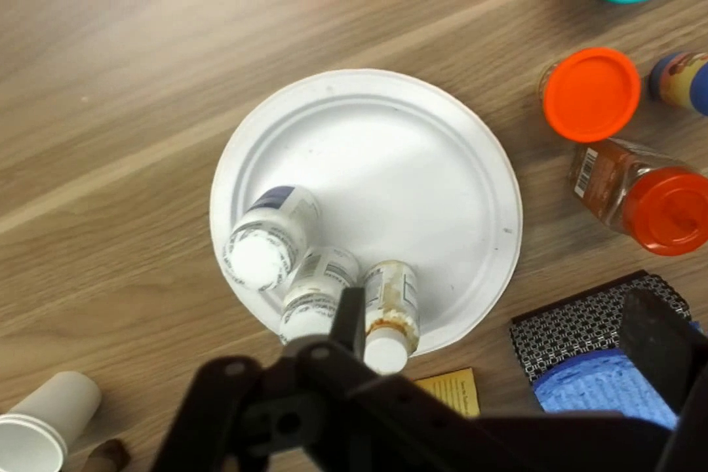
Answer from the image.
Query: Would you say the white bottle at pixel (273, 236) is wider than 10cm?
A) Yes
B) No
Result: B
Query: Down or up in the picture: which way must the white bottle go to end up at the plate at pixel (360, 135)?
A) up
B) down
Result: A
Query: Fingers open to 2cm. Is the plain white cap at pixel (258, 259) too wide for them?
A) Yes
B) No
Result: A
Query: I need the spice jar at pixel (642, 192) at the plain white cap at pixel (258, 259). Do I move it left or right in the picture?
A) left
B) right
Result: A
Query: If the spice jar stays put, which way does the plate at pixel (360, 135) go to reach it, right or left?
A) right
B) left
Result: A
